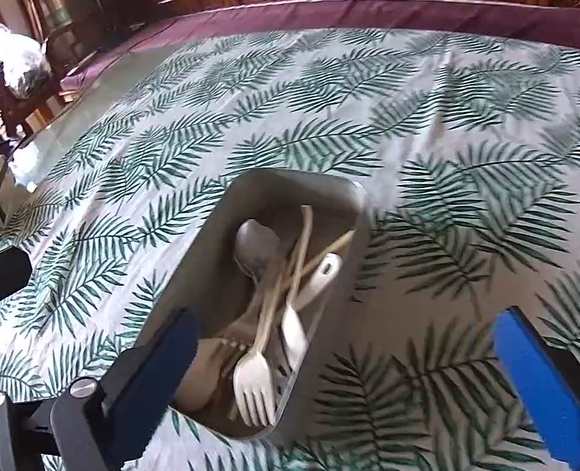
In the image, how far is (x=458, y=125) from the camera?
372mm

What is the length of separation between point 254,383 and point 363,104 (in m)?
0.36

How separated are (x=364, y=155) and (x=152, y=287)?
0.26m

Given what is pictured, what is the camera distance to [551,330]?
216 mm

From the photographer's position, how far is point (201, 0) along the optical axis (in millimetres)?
1374

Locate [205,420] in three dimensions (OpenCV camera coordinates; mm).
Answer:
(-66, 136, 244)

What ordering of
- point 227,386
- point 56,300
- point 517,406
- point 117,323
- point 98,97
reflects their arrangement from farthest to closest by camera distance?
point 98,97 > point 56,300 > point 117,323 > point 227,386 > point 517,406

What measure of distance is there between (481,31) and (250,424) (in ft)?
3.14

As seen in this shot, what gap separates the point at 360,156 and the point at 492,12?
2.779ft

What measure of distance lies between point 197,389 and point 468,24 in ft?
3.28

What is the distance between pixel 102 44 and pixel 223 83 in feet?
4.56

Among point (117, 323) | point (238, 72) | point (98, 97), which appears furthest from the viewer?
point (98, 97)

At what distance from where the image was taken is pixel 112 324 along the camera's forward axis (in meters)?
0.33

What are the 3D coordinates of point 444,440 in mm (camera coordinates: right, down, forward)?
(95, 138, 199)

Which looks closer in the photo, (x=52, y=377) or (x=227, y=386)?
(x=227, y=386)

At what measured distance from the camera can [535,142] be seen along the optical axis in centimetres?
32.8

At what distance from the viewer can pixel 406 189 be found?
13.22 inches

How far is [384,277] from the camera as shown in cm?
28.6

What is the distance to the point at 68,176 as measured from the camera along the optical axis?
1.752 feet

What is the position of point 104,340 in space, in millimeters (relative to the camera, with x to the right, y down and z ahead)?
(-186, 104, 319)

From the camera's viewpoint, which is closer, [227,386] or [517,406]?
[517,406]

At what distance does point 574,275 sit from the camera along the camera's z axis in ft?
0.76

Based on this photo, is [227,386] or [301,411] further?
[227,386]
